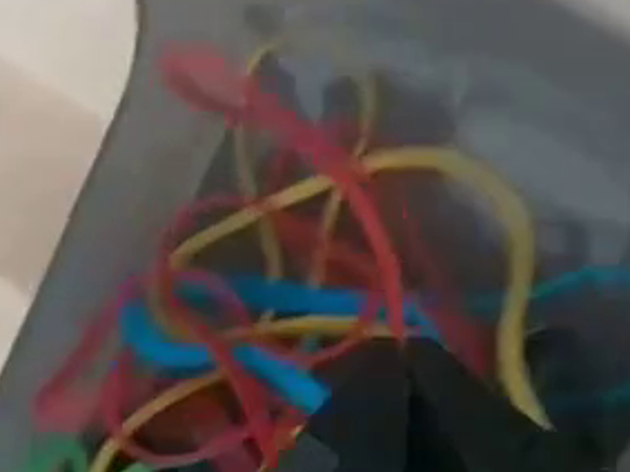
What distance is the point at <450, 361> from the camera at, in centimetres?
9.3 centimetres
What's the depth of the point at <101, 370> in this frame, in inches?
6.9 inches
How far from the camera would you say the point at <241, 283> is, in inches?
6.7 inches
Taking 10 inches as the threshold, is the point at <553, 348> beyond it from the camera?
no
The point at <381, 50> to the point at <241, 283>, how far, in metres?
0.062 metres
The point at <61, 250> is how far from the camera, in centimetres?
17.6 centimetres
